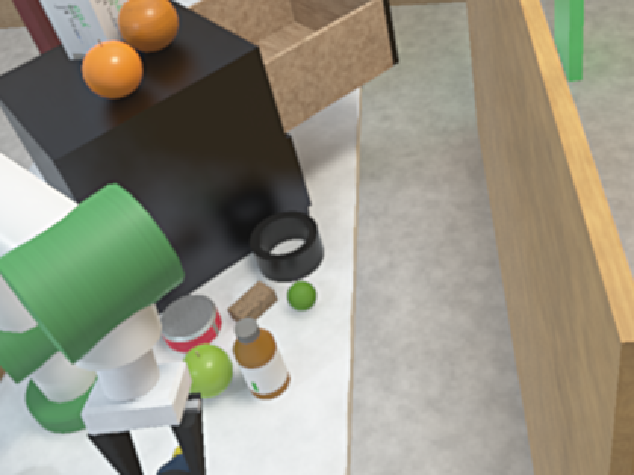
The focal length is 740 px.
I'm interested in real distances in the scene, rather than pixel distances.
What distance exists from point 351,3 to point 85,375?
0.677m

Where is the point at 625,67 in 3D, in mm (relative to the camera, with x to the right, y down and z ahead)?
(1123, -619, 2663)

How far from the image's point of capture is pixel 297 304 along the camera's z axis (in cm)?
103.0

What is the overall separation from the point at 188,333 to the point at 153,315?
0.411 meters

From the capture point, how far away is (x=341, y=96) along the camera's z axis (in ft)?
3.712

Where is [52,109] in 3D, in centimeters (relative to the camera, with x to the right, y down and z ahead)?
(-35.5, -17.1, 98.7)

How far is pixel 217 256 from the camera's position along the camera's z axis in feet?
3.688

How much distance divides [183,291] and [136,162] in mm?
239

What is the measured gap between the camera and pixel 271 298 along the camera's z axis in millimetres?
1067

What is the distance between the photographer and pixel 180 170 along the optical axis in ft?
3.312

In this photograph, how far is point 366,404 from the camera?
6.223 feet

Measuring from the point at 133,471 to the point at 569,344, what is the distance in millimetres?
445

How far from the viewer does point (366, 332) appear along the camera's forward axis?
206.2 cm

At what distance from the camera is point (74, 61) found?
42.40 inches
